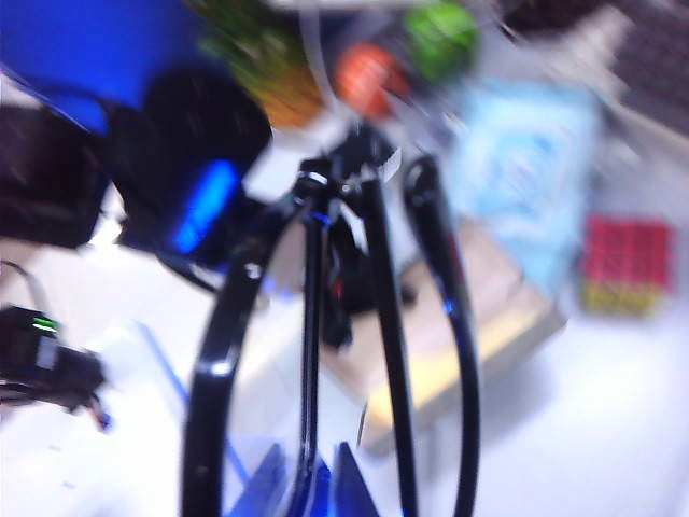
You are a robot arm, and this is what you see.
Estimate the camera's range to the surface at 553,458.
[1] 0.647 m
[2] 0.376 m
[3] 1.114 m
[2]
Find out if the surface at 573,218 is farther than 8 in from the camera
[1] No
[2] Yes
[2]
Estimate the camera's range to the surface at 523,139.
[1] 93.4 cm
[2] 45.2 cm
[2]
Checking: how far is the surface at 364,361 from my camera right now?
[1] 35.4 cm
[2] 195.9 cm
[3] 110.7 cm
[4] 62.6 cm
[1]
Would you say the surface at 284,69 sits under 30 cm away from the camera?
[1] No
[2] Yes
[1]
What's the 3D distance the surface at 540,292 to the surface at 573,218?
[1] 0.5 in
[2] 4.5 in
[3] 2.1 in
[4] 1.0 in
[2]
